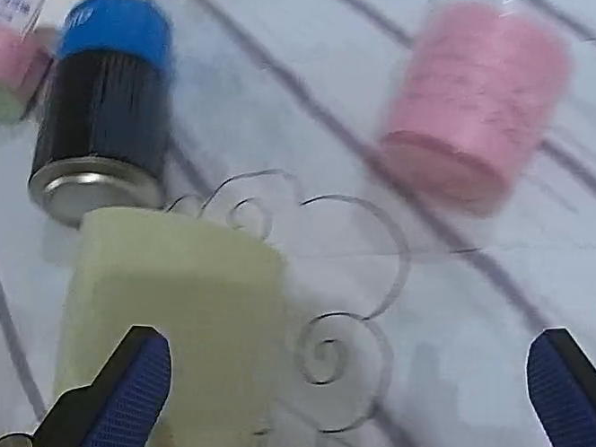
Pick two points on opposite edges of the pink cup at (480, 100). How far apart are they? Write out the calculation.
Physical span ≈ 5.6 cm
Edge pixels: (406, 70), (545, 127)
Apparent span = √((545 − 406)² + (127 − 70)²) = 150 px
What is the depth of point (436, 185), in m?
0.212
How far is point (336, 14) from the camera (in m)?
0.296
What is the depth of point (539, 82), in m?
0.193
